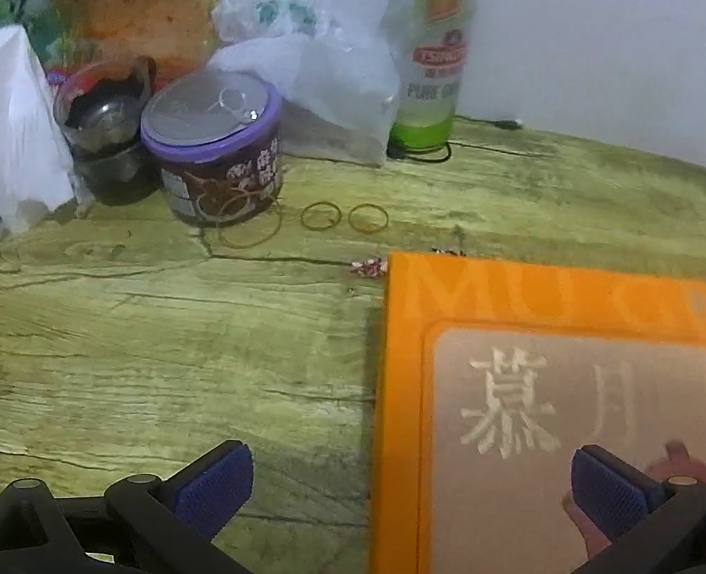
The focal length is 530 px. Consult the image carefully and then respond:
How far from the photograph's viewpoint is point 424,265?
25.2 cm

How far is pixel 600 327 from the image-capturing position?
23.5 cm

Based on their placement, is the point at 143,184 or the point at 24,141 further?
the point at 143,184

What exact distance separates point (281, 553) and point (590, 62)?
0.443 meters

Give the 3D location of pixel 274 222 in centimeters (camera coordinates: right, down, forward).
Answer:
(-5.9, -4.8, 38.9)

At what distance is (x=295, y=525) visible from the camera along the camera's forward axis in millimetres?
261

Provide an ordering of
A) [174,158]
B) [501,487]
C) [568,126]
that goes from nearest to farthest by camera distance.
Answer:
[501,487], [174,158], [568,126]

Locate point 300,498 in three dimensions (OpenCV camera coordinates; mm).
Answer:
(-30, 113, 270)

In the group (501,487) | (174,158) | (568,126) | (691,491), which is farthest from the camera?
(568,126)

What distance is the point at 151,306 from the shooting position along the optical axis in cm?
34.4

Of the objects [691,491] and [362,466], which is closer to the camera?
[691,491]

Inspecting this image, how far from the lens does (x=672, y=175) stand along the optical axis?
44.5 cm

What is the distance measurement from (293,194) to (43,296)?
0.209 m

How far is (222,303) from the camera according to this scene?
34.6 cm

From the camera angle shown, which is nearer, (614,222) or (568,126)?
(614,222)

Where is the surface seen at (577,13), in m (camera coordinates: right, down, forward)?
(0.177, -0.231, 0.366)

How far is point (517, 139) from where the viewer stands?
459mm

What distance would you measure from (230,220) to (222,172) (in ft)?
0.153

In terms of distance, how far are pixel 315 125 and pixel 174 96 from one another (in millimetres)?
109

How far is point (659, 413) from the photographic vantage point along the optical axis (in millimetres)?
214

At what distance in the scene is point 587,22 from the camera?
372 millimetres

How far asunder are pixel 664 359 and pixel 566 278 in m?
0.065

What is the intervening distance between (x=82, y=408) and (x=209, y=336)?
0.317 ft
